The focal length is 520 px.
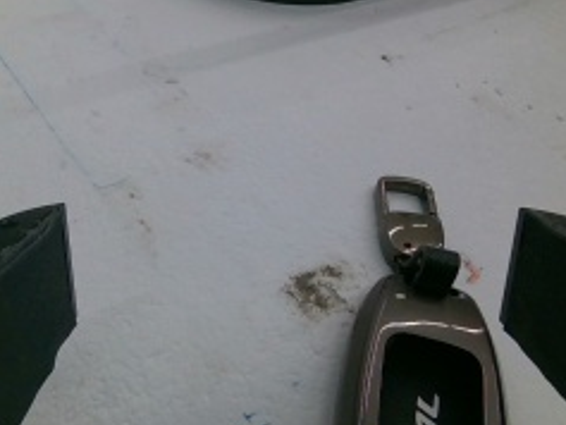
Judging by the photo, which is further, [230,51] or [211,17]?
[211,17]

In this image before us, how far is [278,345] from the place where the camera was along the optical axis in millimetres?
158

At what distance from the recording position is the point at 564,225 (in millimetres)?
92

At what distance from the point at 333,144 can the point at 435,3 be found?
170 mm

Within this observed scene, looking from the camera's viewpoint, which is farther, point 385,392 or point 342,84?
point 342,84

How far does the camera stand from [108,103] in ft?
0.741

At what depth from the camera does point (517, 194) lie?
22.0 centimetres

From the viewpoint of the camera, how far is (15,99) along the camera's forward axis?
21.9 centimetres

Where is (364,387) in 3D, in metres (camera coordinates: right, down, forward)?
(0.020, 0.045, 0.135)

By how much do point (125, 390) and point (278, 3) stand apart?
0.247 meters

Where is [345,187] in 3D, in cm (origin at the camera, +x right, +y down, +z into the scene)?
(2.4, -1.0, 20.9)

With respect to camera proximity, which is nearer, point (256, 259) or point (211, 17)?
point (256, 259)

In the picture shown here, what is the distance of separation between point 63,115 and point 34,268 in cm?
15.8

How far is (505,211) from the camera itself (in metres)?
0.212

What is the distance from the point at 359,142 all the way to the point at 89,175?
11.4 cm

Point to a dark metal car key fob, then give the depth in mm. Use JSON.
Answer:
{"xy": [421, 395], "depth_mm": 141}

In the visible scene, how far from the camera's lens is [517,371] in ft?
0.536

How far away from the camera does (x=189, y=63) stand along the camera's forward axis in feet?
0.840
